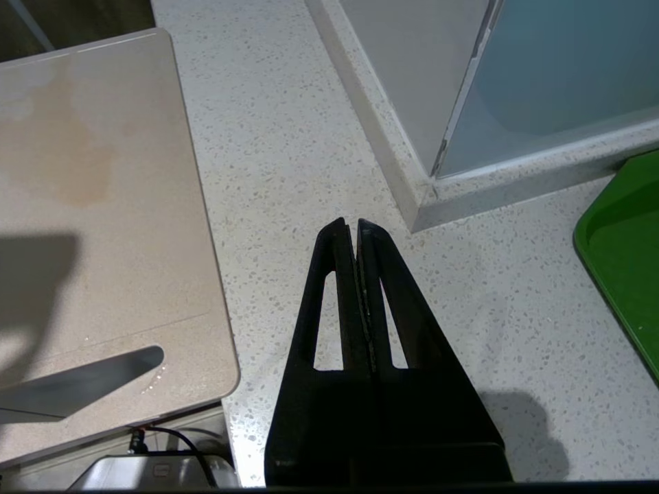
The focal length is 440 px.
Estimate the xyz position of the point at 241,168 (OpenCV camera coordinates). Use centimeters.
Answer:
(-7.9, -7.1, 39.4)

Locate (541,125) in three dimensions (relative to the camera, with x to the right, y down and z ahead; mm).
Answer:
(146, -84, 310)

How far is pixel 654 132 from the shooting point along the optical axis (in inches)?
14.01

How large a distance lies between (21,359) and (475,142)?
1.200ft

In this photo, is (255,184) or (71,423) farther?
(255,184)

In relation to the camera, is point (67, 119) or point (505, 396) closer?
point (505, 396)

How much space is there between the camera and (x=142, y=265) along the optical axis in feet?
1.158

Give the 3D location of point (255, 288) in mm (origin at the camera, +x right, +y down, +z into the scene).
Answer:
(-59, 33, 347)

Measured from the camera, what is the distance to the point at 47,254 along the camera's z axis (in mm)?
356

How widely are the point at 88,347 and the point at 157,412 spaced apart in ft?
0.246

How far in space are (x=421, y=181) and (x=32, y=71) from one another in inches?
16.18

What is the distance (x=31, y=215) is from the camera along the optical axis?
1.218ft

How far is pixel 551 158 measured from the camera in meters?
0.344

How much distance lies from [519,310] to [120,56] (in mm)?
450

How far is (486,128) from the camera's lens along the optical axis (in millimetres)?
293

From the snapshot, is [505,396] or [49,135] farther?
[49,135]

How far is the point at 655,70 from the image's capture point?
0.975 ft

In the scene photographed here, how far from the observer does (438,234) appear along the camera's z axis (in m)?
0.367

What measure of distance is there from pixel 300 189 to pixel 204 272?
0.108 meters

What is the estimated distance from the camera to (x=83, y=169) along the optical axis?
1.283 ft

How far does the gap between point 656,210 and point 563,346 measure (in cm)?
15.1
